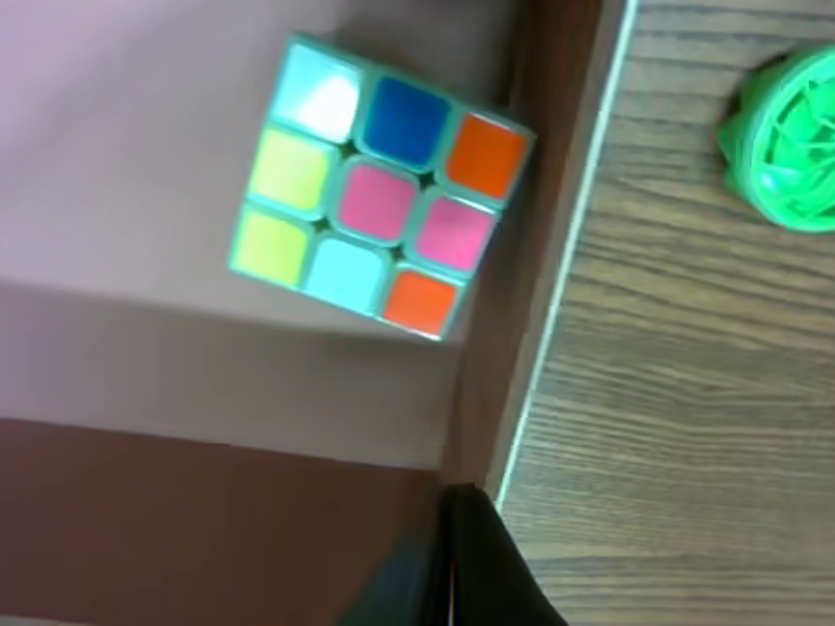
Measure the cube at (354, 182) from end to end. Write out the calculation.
True span ≈ 5.6 cm
Edges: (258, 150), (495, 231)
Apparent span = √((495 − 258)² + (231 − 150)²) = 250 px
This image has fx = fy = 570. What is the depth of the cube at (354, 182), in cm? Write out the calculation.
Distance from the camera = focal length × true span ÷ apparent span = 570 × 5.6 ÷ 250 = 12.8 cm
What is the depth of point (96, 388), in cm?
21.6
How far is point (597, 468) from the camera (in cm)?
23.5
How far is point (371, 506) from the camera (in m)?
0.218
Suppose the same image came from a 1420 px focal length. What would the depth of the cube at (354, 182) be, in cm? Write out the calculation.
Distance from the camera = focal length × true span ÷ apparent span = 1420 × 5.6 ÷ 250 = 31.8 cm
